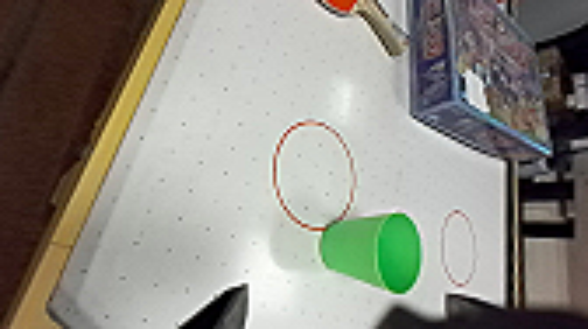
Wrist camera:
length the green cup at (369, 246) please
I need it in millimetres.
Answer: about 100mm
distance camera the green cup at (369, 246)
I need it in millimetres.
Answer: about 289mm
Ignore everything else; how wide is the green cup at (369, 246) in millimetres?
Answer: about 57mm
